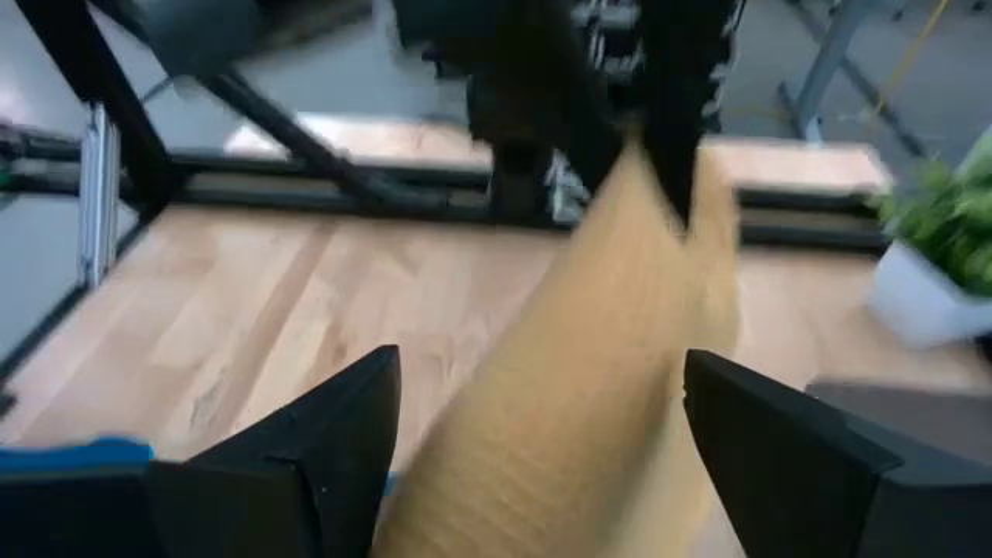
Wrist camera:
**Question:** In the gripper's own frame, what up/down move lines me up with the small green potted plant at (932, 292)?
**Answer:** down 71mm

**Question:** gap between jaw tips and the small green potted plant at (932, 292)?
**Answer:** 370mm

